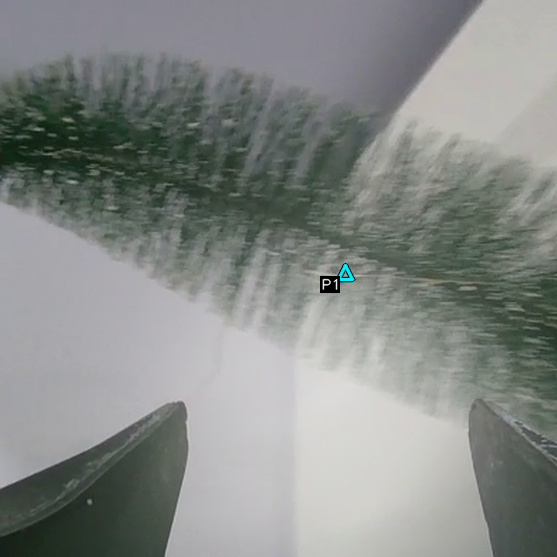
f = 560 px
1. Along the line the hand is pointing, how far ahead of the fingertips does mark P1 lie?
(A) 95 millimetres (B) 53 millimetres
A
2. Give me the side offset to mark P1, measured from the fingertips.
Right 7 millimetres
